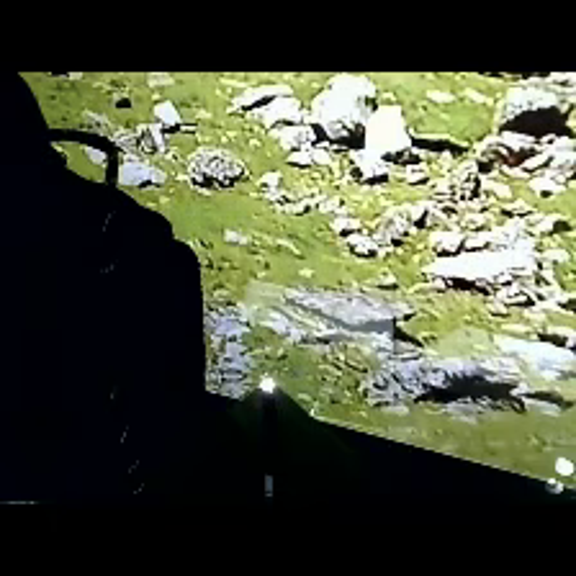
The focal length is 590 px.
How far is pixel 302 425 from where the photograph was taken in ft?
0.447

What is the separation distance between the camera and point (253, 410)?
0.145 meters

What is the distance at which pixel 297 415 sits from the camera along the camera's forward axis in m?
0.143

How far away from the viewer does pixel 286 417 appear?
0.463 feet
